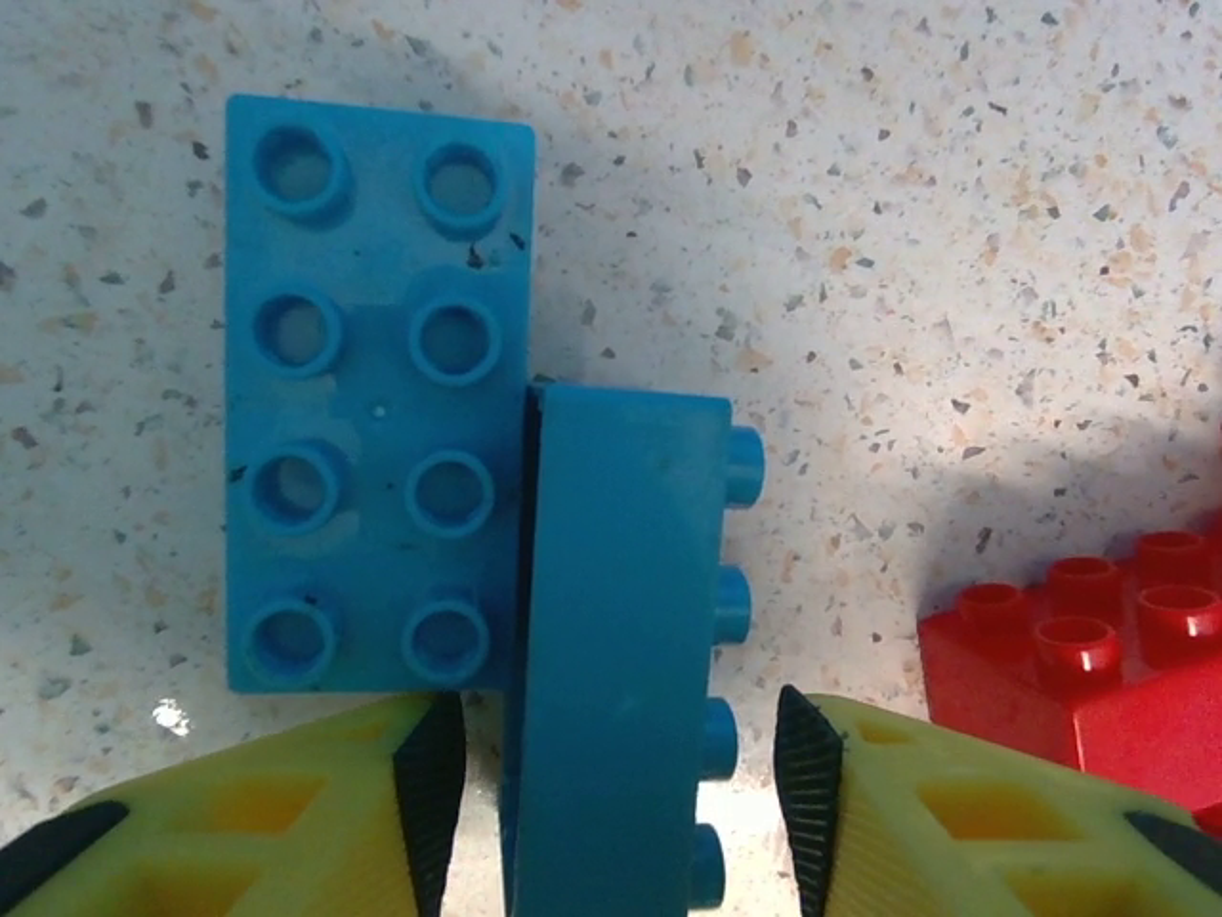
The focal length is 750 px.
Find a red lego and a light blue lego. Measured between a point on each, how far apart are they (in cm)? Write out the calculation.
Red lego: at (1089, 669), depth ≈ 9.1 cm
Light blue lego: at (379, 239), depth ≈ 7.8 cm
Offset across the image ≈ 9.7 cm
Depth offset = 9.1 - 7.8 = 1.3 cm
Straight-line distance = √(offset across the image² + depth offset²) = √(9.7² + 1.3²) = 9.8 cm
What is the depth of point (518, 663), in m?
0.08
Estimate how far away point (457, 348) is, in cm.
8.0
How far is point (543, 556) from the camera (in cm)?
7.2
